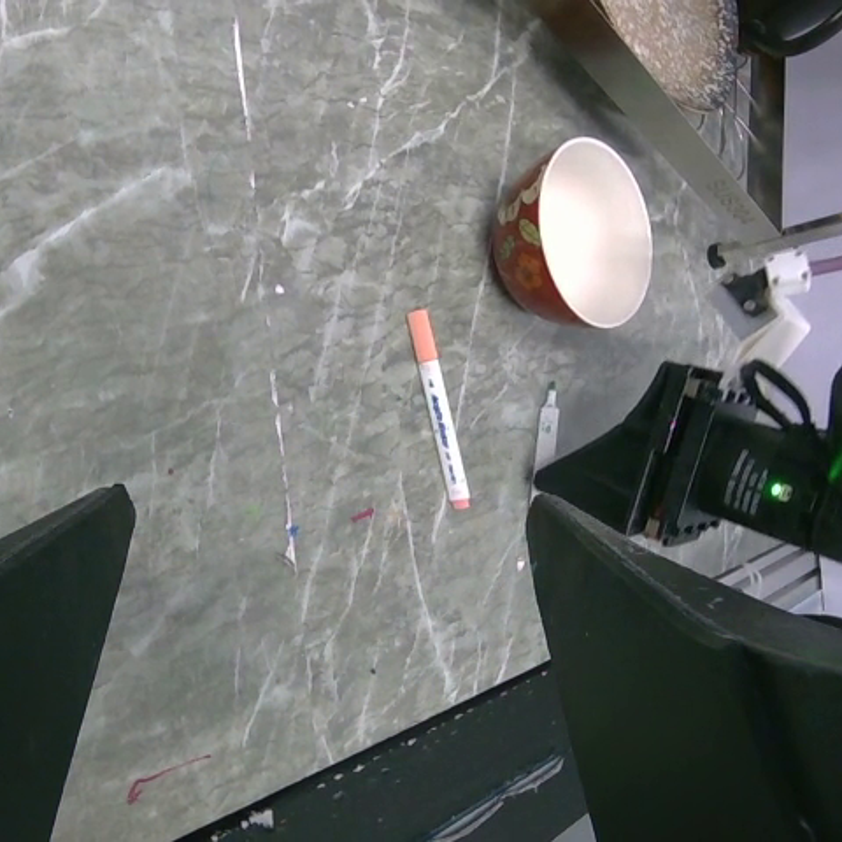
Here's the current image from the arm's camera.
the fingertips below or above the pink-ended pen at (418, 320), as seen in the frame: Below.
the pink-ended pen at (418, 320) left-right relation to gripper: Right.
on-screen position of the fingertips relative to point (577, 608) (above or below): Above.
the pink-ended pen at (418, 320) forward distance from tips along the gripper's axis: 222 mm.
